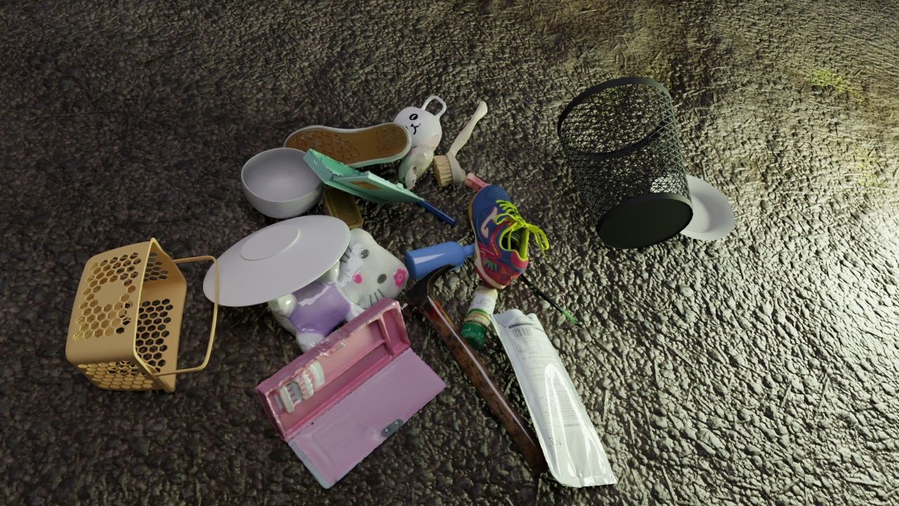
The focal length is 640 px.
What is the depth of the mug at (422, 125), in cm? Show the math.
Edge pixels: (433, 95), (433, 150)
Real size across the view ≈ 10.2 cm
Size in pixels = 150 - 95 = 55 px
Depth = focal length · real size / size in pixels = 640 · 10.2 / 55 = 118.7 cm
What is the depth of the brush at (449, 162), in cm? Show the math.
Edge pixels: (482, 100), (454, 186)
Real size across the view ≈ 17.5 cm
Size in pixels = √((482 - 454)² + (186 - 100)²) = 90 px
Depth = focal length · real size / size in pixels = 640 · 17.5 / 90 = 124.4 cm
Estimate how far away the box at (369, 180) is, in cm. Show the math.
Edge pixels: (304, 154), (424, 200)
Real size across the view ≈ 21.0 cm
Size in pixels = √((424 - 304)² + (200 - 154)²) = 129 px
Depth = focal length · real size / size in pixels = 640 · 21.0 / 129 = 104.2 cm
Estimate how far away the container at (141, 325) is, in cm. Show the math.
Edge pixels: (151, 239), (151, 390)
Real size across the view ≈ 20.4 cm
Size in pixels = 390 - 239 = 151 px
Depth = focal length · real size / size in pixels = 640 · 20.4 / 151 = 86.5 cm
